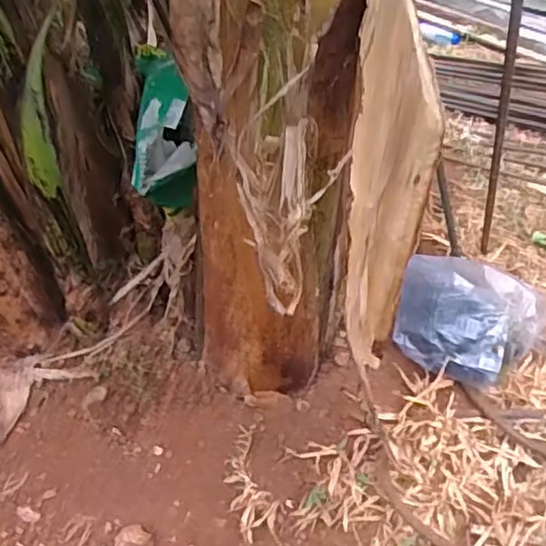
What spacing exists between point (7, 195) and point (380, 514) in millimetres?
662

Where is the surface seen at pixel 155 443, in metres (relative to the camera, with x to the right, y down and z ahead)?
(-0.163, 0.236, 0.871)

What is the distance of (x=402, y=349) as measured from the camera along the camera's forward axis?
0.890m

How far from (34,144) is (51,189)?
66mm

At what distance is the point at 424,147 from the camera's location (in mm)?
616

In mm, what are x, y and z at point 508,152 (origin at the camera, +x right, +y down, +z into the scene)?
(718, -367, 1951)

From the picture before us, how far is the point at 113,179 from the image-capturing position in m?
0.988

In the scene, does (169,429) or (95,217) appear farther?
(95,217)

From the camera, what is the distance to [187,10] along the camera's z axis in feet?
1.812

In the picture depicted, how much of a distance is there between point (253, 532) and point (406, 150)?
501mm

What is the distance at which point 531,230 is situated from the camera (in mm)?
1518

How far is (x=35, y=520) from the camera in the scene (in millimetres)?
836

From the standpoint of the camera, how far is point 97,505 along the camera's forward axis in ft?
2.795

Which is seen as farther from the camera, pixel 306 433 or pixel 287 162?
pixel 306 433

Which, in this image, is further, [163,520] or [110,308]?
[110,308]

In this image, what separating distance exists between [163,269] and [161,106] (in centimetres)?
28.8

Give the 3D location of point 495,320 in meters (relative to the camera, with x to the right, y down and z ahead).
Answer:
(0.301, 0.064, 0.860)

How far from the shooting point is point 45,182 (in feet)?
2.598

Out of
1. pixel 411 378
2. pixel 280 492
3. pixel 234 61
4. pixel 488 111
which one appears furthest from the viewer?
pixel 488 111

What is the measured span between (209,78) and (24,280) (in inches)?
19.91

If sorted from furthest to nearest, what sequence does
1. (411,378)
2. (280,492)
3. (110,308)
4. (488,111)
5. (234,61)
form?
(488,111), (110,308), (411,378), (280,492), (234,61)

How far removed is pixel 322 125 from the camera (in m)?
0.624

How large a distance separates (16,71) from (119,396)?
47.3 cm
